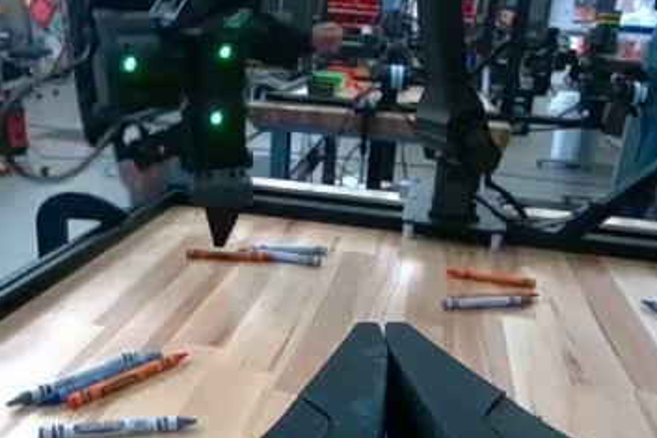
Does the orange crayon at (101, 390) fall inside the right half of the frame?
No.
To remove the orange crayon at (101, 390) from the shot by discarding one half, right or left, which half goes?
Left.
